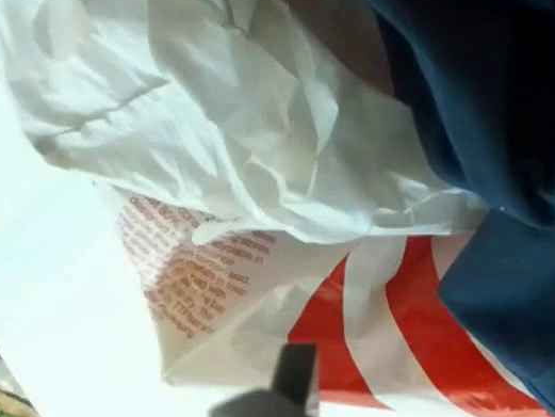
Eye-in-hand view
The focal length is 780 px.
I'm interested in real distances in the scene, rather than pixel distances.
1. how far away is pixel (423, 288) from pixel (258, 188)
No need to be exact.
4 inches.
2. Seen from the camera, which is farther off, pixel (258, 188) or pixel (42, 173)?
Pixel (42, 173).
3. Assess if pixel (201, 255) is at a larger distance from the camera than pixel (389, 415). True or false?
False.
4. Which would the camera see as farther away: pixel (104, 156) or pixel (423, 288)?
Pixel (423, 288).
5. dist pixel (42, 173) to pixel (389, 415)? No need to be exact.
8 inches.
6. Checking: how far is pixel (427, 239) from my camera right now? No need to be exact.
12 inches.
